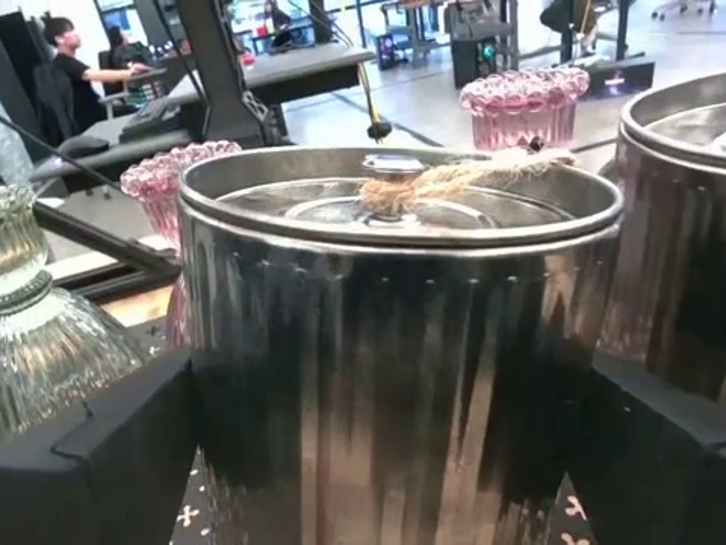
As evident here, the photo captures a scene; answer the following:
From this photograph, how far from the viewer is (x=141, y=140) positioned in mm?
1054

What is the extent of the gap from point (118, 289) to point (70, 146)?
68.2 centimetres

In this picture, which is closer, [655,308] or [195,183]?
[195,183]

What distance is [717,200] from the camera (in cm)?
8.8

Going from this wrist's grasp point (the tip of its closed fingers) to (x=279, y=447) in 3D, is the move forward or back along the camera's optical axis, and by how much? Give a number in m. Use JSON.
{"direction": "back", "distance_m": 0.039}

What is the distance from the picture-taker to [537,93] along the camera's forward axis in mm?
153

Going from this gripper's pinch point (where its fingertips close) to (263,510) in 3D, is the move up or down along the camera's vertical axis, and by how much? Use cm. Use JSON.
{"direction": "down", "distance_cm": 1.9}

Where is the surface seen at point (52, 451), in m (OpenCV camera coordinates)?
(-0.038, 0.022, 0.057)

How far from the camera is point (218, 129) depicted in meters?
0.522

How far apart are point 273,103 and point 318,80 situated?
10.8 cm

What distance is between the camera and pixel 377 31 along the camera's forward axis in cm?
562.4

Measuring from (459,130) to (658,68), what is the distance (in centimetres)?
175.7

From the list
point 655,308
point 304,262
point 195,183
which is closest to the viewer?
point 304,262

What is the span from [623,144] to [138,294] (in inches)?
22.14

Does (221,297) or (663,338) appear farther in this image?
(663,338)

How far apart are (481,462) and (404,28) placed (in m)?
6.336

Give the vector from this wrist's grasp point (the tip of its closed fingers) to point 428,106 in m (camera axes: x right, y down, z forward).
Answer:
(0.607, -1.581, 4.577)

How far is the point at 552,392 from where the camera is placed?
7.1 centimetres

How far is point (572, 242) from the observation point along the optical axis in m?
0.062

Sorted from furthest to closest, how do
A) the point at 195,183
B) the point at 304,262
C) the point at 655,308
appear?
the point at 655,308, the point at 195,183, the point at 304,262

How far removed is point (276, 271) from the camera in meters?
0.060

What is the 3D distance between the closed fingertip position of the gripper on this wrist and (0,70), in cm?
452.2

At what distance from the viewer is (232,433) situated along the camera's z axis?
0.076 metres

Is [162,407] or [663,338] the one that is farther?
[663,338]

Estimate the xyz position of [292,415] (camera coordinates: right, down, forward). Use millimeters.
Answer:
(-10, 20, 67)

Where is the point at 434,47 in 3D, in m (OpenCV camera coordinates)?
(0.881, -2.803, 6.195)

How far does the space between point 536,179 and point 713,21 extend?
6700 mm
